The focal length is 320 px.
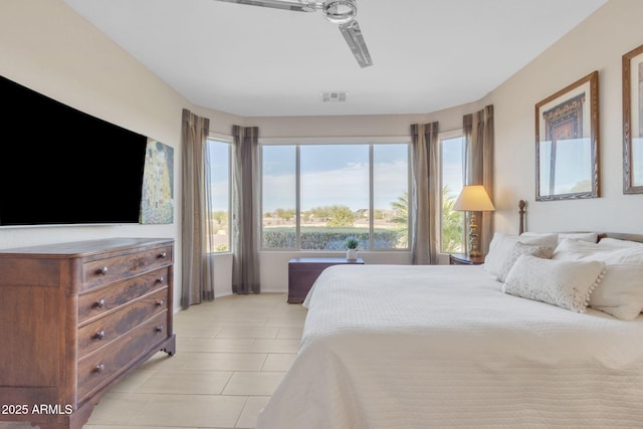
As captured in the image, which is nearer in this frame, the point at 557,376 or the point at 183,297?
the point at 557,376

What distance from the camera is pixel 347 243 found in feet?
15.0

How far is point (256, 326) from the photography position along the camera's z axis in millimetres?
3377

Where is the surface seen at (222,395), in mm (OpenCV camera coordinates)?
(-650, 1189, 2088)

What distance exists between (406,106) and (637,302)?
140 inches

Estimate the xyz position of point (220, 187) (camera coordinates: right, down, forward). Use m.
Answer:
(-1.51, -0.41, 4.76)

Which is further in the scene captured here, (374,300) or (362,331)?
(374,300)

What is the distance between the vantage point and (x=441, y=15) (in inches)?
95.9

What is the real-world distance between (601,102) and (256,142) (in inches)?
155

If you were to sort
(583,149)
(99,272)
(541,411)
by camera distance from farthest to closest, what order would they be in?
(583,149)
(99,272)
(541,411)

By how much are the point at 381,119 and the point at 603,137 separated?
9.42 ft

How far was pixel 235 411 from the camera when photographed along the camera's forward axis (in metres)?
1.92

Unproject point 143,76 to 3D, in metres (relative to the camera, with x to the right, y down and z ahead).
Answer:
(-1.81, -1.40, 3.23)

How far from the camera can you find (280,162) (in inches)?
197

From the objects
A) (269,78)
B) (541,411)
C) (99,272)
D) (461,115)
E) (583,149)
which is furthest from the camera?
(461,115)

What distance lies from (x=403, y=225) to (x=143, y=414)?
3890 millimetres

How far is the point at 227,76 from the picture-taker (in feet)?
11.5

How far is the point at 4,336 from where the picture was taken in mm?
1592

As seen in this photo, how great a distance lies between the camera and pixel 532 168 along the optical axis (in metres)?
3.21

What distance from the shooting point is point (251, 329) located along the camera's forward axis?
3.29 m

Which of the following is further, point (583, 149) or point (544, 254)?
point (583, 149)

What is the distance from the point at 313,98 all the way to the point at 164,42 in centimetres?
187

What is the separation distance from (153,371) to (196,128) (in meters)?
3.06
